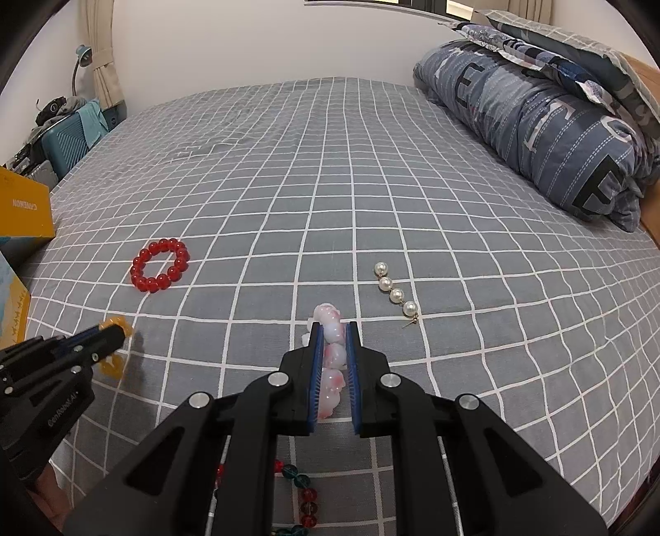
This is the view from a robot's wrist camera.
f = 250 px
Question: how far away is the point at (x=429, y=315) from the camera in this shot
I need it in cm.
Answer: 19.1 centimetres

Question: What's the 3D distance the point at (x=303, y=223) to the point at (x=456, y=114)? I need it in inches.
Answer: 28.0 inches

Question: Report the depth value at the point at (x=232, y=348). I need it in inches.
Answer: 6.6 inches

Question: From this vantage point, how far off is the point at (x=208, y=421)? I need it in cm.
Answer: 5.4 centimetres

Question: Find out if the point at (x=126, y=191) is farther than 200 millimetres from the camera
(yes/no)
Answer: yes

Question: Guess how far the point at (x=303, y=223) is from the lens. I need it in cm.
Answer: 26.9 centimetres

